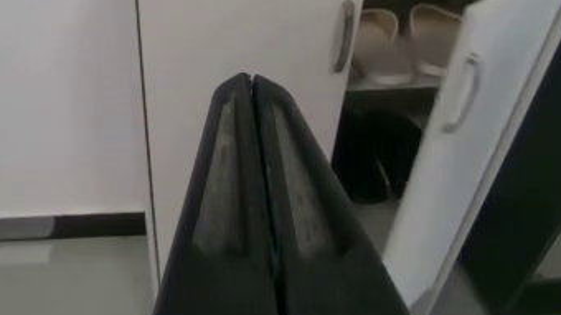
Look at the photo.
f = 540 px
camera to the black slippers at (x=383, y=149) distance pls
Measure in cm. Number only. 96.6
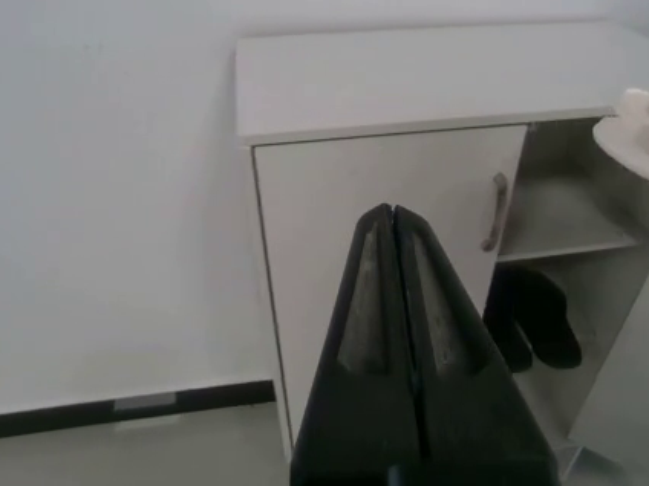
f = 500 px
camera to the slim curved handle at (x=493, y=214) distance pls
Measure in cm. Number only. 53.4
